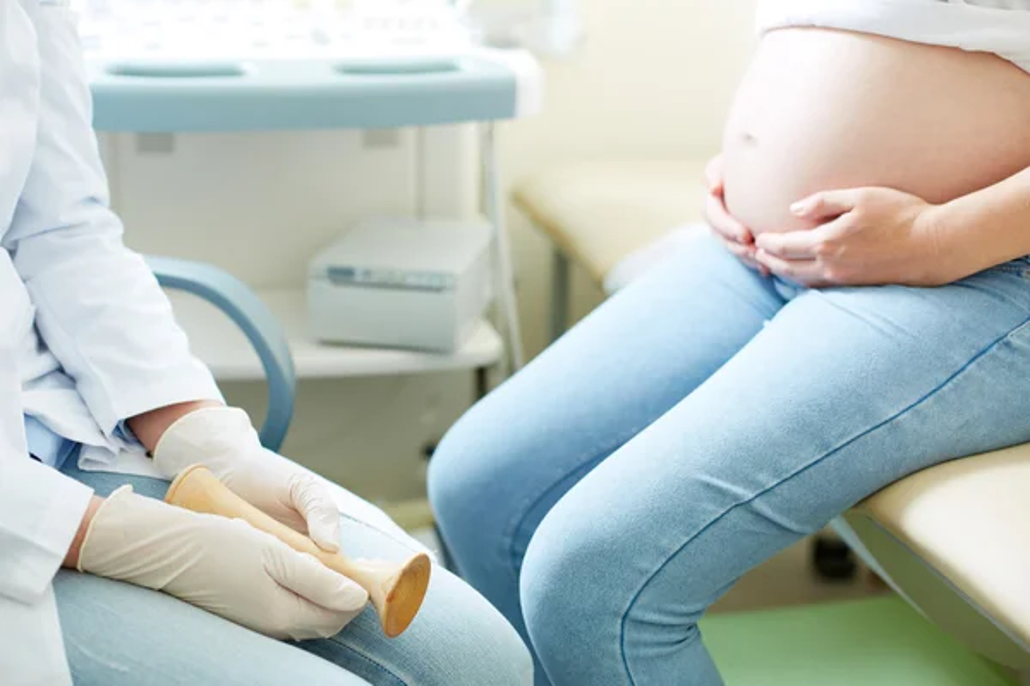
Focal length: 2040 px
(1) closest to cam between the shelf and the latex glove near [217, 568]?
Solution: latex glove
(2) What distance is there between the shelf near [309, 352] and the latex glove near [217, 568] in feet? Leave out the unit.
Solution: 2.5
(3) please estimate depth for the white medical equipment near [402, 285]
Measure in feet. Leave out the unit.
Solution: 7.8
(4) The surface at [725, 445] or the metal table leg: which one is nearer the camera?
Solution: surface at [725, 445]
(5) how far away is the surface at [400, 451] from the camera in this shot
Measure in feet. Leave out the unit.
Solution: 8.8
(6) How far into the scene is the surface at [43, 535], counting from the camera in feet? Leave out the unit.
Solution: 5.3
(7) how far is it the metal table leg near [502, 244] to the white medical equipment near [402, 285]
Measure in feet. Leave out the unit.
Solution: 0.6
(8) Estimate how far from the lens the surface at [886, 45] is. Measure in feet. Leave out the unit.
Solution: 6.0
